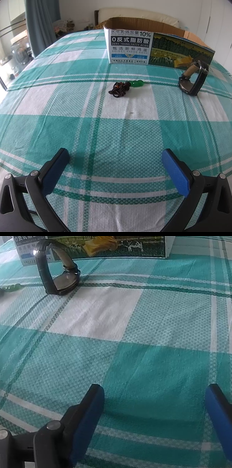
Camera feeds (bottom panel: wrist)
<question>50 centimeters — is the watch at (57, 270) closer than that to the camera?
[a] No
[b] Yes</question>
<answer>b</answer>
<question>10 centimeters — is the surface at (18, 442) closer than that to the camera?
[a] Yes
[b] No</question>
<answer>a</answer>
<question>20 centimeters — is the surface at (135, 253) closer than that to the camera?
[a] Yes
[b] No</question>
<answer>b</answer>
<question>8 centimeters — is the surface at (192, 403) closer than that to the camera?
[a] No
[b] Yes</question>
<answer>a</answer>
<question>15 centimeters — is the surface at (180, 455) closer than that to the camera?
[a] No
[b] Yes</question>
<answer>b</answer>
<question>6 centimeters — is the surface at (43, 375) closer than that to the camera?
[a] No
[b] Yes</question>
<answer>a</answer>
